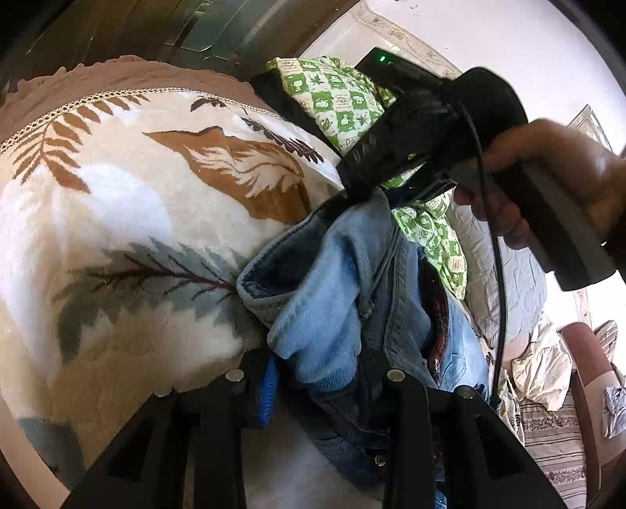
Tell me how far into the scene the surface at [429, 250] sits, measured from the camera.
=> It's roughly 46.6 cm from the lens.
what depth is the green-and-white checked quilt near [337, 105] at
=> That's 37.2 cm.
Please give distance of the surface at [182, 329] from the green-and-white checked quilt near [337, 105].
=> About 44.8 cm.
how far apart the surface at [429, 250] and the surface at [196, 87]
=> approx 50.6 cm
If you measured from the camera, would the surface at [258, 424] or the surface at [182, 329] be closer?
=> That's the surface at [258, 424].
